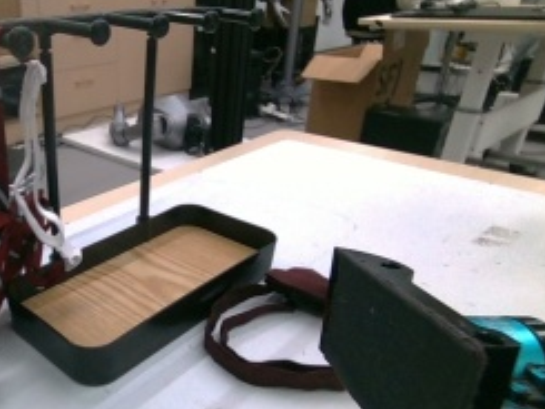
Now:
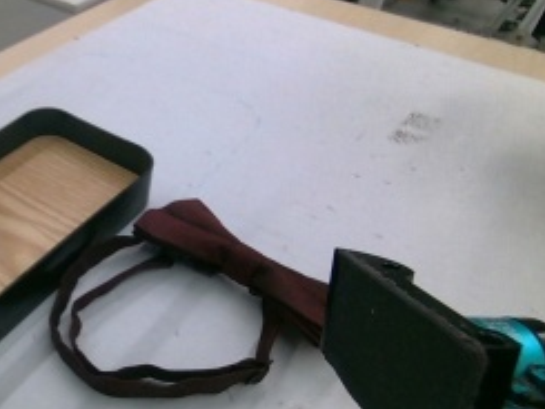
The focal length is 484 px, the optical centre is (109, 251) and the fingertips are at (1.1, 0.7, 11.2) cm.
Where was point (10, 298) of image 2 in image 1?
[169, 317]
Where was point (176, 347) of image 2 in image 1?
[305, 358]
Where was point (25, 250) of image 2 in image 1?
[178, 289]
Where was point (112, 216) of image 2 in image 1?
[243, 275]
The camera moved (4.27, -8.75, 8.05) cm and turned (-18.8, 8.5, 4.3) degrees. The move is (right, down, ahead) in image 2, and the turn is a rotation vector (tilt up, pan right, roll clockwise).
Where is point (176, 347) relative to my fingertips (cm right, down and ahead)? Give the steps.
Match in image 1: (305, 358)
Lens distortion: small
Without the rotation = (305, 358) rotated by (18.8, -8.5, -4.3) degrees = (224, 184)
Parallax in y = 184 − 347 = -163 px
Pixels from centre = 184 − 251 = -67 px
Depth = (focal length × move down − pixels from centre × move ahead) ÷ parallax = (484 × (-8.75) − (-67) × 8.05) ÷ (-163) = (-4235 − (-539.35)) ÷ (-163) = -3695.65 ÷ (-163) = 22.7 cm
Right of the camera = (x − centre x) × depth ÷ focal length = (176 − 109) × 22.7 ÷ 484 = 3.1 cm
Down from the camera = (y − centre y) × depth ÷ focal length = (347 − 251) × 22.7 ÷ 484 = 4.5 cm
From the fingertips = (right, down, depth) − fingertips = (3.1, 4.5, 22.7) − (1.1, 0.7, 11.2) = (2.0, 3.8, 11.5) cm
Between the fingers? no
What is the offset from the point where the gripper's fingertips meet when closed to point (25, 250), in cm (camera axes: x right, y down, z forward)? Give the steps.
Match in image 1: (178, 289)
Lens distortion: small
Without the rotation = (178, 289) rotated by (18.8, -8.5, -4.3) degrees = (103, 125)
Parallax in y = 125 − 250 = -125 px
Pixels from centre = 125 − 251 = -126 px
Depth = (focal length × move down − pixels from centre × move ahead) ÷ parallax = (484 × (-8.75) − (-126) × 8.05) ÷ (-125) = (-4235 − (-1014.3)) ÷ (-125) = -3220.7 ÷ (-125) = 25.8 cm
Right of the camera = (x − centre x) × depth ÷ focal length = (25 − 109) × 25.8 ÷ 484 = -4.5 cm
Down from the camera = (y − centre y) × depth ÷ focal length = (250 − 251) × 25.8 ÷ 484 = -0.1 cm
From the fingertips = (right, down, depth) − fingertips = (-4.5, -0.1, 25.8) − (1.1, 0.7, 11.2) = (-5.6, -0.8, 14.6) cm
Between the fingers? no
